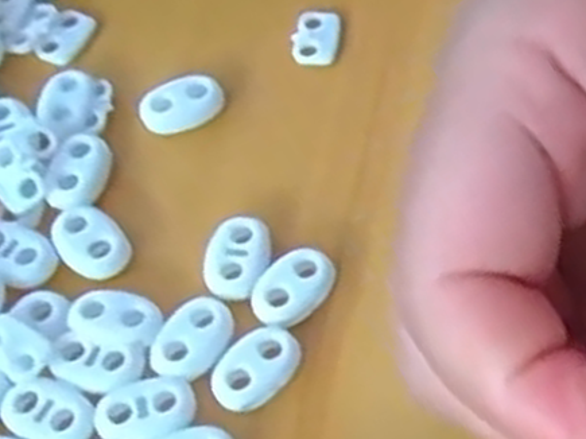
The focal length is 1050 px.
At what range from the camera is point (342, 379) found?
249mm

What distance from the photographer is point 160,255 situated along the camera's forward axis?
0.896ft

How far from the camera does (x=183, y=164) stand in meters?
0.288

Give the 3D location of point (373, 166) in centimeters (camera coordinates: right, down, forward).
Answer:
(2.2, -1.4, 27.8)

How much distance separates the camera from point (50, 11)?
32.1 cm

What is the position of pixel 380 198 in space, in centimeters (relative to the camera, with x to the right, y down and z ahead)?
(2.3, -0.5, 27.3)

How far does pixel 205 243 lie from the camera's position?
273mm

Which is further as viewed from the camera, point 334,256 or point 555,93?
point 334,256

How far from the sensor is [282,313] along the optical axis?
0.253 m

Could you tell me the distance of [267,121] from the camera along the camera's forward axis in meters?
0.293

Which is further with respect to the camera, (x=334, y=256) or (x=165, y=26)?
(x=165, y=26)

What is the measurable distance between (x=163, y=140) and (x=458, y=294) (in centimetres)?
17.1

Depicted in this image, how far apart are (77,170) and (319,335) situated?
0.079 metres

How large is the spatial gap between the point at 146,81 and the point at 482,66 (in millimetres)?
177

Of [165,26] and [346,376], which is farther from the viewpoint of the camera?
[165,26]

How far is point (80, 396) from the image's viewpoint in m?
0.250

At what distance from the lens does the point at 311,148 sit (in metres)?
0.286

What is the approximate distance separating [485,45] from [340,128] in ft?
0.482

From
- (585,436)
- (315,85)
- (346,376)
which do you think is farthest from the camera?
(315,85)

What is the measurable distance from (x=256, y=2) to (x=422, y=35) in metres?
0.050

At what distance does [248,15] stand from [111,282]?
0.302ft

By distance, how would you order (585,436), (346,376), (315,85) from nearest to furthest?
(585,436), (346,376), (315,85)

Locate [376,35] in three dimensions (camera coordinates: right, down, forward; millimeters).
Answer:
(24, -52, 303)
